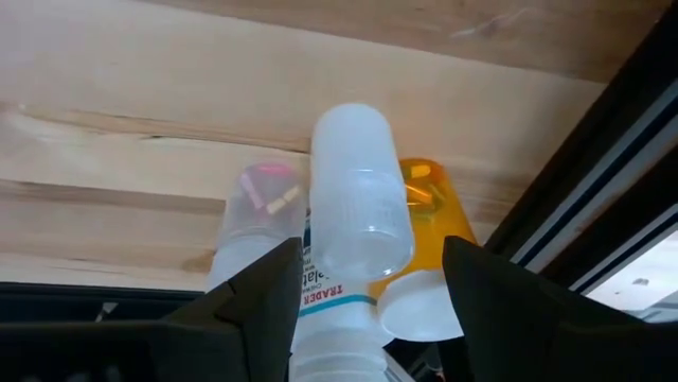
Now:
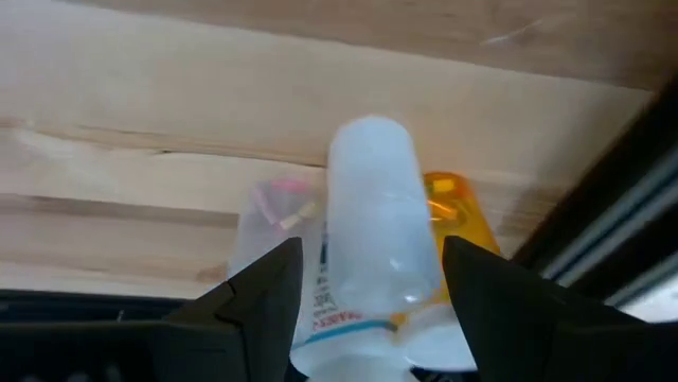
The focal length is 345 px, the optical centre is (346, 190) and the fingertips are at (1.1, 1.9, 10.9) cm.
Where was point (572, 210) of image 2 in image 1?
[538, 196]
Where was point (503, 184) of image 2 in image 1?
[475, 170]
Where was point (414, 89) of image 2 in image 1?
[391, 78]
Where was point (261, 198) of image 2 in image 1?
[247, 183]
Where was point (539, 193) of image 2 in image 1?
[508, 180]
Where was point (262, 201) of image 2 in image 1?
[248, 185]
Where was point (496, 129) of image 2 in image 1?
[467, 117]
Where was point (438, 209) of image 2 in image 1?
[415, 194]
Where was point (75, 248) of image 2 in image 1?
[61, 237]
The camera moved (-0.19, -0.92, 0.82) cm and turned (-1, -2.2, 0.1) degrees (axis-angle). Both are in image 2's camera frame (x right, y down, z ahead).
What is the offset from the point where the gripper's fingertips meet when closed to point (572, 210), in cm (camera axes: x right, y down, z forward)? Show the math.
Match in image 1: (538, 196)
Lens distortion: small
Corrected for the turn = (538, 196) rotated by (1, 2.2, -0.1) degrees = (556, 190)
Parallax in y = 190 - 210 = -20 px
Pixels from centre = 190 - 190 = 0 px
Depth = (focal length · move down - pixels from centre · move ahead) / parallax = (345 · (-0.92) - 0 · 0.82) / (-20) = (-317.4 - 0) / (-20) = -317.4 / (-20) = 15.9 cm
Right of the camera ≈ 10.6 cm
Down from the camera ≈ 0.9 cm
Offset = (right, down, depth) - fingertips = (10.6, 0.9, 15.9) - (1.1, 1.9, 10.9) = (9.5, -1.0, 5.0) cm
Between the fingers? no
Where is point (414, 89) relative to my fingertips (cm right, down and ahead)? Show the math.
Match in image 1: (391, 78)
Lens distortion: small
Corrected for the turn = (391, 78) rotated by (1, 2.2, -0.1) degrees = (405, 71)
Parallax in y = 71 - 89 = -18 px
Pixels from centre = 71 - 190 = -119 px
Depth = (focal length · move down - pixels from centre · move ahead) / parallax = (345 · (-0.92) - (-119) · 0.82) / (-18) = (-317.4 - (-97.58)) / (-18) = -219.82 / (-18) = 12.2 cm
Right of the camera = (x - centre x) · depth / focal length = (414 - 346) · 12.2 / 345 = 2.4 cm
Down from the camera = (y - centre y) · depth / focal length = (89 - 190) · 12.2 / 345 = -3.6 cm
Offset = (right, down, depth) - fingertips = (2.4, -3.6, 12.2) - (1.1, 1.9, 10.9) = (1.3, -5.5, 1.3) cm
Between the fingers? no
